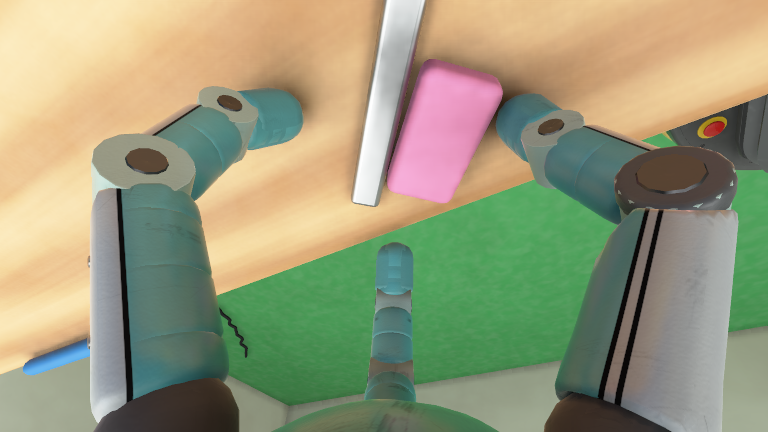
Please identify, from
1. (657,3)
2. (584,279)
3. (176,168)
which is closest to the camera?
(176,168)

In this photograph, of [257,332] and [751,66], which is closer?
[751,66]

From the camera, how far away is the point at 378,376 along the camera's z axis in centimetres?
12.7

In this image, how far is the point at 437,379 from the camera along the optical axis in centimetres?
216.3

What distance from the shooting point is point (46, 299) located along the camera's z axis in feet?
0.742

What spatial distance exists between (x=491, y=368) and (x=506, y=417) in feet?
0.842

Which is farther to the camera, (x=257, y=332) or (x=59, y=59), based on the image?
(x=257, y=332)

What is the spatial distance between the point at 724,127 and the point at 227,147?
3.067ft

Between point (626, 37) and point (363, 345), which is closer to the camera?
point (626, 37)

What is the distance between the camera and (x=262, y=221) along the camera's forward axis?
0.166 meters

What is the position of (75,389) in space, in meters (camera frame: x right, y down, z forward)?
(-1.456, 0.819, 1.593)

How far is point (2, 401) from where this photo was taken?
1387 mm

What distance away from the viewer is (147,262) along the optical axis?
0.056 meters

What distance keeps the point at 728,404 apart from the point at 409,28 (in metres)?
2.196

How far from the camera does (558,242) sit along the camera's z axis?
1.267 metres

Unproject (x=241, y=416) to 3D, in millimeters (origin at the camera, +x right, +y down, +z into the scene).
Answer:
(-959, 1349, 2272)

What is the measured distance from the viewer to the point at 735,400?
4.790ft

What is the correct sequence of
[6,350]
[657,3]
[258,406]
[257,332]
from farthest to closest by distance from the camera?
[258,406], [257,332], [6,350], [657,3]

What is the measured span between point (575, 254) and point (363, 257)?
2.720 ft

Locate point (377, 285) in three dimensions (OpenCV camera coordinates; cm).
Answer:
(-0.3, 3.3, 15.8)

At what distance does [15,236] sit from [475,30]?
0.251 m

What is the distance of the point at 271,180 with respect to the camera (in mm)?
148

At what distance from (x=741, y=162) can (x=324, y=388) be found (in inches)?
95.12
